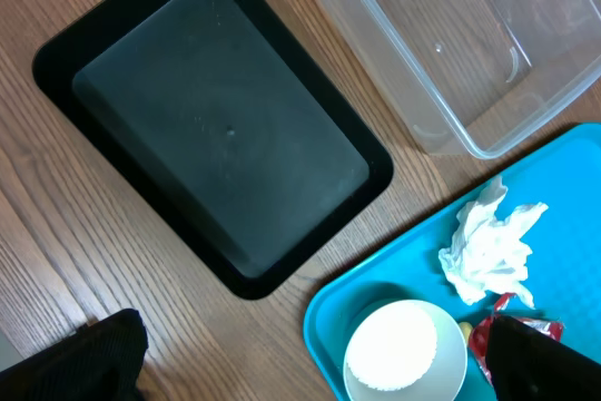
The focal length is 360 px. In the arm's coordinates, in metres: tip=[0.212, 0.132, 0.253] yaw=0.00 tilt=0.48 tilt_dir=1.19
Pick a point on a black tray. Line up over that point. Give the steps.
Black tray: at (307, 165)
Going straight down, the gripper lands at: (265, 231)
Gap right in the picture ≈ 0.041 m
Gap up in the picture ≈ 0.065 m
Picture right, in the arm's axes = (cos(yaw), sin(yaw)) = (cos(0.00), sin(0.00)) = (1.000, 0.000)
Picture up, in the arm's axes = (-sin(yaw), cos(yaw)) = (0.000, 1.000)
Move = gap right * picture right + gap up * picture up = 0.041 * (1.000, 0.000) + 0.065 * (0.000, 1.000) = (0.041, 0.065) m
New position = tip + move = (0.212, 0.132) + (0.041, 0.065) = (0.253, 0.197) m
Length of the move = sqrt(0.041^2 + 0.065^2) = 0.077 m
Lined up before moving (within 0.02 m)? 0.077 >= 0.02, so no
